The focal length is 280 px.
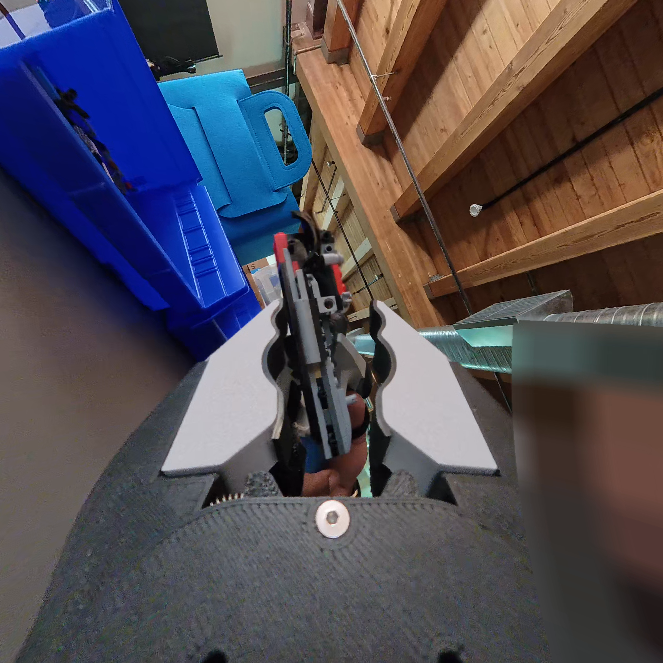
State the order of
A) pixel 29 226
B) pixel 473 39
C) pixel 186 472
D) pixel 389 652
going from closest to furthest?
1. pixel 389 652
2. pixel 186 472
3. pixel 29 226
4. pixel 473 39

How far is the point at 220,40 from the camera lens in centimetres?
359.8

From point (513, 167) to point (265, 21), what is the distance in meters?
3.800

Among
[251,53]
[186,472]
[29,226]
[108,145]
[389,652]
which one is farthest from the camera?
[251,53]

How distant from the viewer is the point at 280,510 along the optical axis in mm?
52

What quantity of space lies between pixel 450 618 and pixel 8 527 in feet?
0.473

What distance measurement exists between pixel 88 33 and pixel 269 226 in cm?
32.1

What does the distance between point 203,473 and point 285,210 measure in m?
0.583

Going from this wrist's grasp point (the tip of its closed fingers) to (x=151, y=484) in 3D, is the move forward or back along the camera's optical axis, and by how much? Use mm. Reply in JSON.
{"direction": "back", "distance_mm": 93}

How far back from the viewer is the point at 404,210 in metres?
3.741

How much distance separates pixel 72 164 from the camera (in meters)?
0.171

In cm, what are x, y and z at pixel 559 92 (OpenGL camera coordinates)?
(162.3, 169.9, -197.9)

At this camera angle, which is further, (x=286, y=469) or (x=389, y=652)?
(x=286, y=469)

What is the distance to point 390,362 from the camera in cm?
9.4

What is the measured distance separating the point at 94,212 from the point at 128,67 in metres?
0.286

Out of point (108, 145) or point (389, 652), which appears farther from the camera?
point (108, 145)

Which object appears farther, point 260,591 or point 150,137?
point 150,137

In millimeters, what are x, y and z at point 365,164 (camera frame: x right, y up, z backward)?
(484, 2401, -4000)

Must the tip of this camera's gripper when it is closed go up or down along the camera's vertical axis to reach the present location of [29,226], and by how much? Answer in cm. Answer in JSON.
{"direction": "up", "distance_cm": 5.0}

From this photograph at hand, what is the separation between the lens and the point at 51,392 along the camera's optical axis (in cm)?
13.7

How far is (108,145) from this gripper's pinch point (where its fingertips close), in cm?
43.8

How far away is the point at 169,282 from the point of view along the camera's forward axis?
0.256 metres

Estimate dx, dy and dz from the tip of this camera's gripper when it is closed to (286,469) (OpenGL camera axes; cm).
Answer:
(-3.0, -10.7, -3.2)

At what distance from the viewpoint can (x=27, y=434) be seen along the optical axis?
11.7 centimetres

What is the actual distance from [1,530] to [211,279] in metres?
0.262

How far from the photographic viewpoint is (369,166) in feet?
13.155

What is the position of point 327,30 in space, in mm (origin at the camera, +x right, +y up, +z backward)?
(-47, 3936, -3638)
